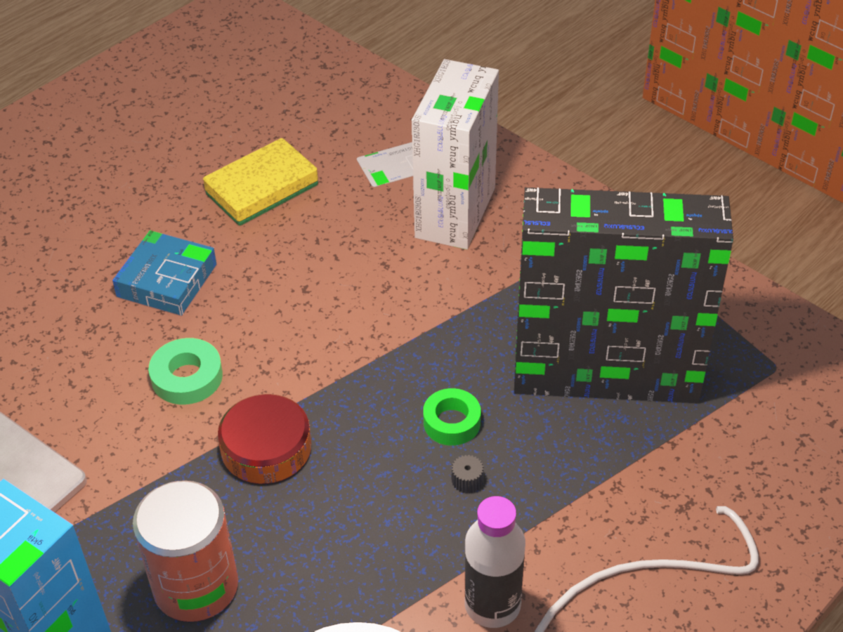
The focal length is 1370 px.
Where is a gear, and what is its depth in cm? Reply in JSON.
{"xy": [467, 474], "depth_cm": 124.9}
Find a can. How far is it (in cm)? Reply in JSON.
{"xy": [186, 550], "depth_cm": 109.4}
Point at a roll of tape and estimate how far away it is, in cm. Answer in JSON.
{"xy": [187, 385], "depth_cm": 132.7}
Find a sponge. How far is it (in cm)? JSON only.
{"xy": [260, 181], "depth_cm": 151.6}
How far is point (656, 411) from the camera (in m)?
1.320
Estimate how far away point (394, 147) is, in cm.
158.9
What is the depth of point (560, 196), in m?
1.200
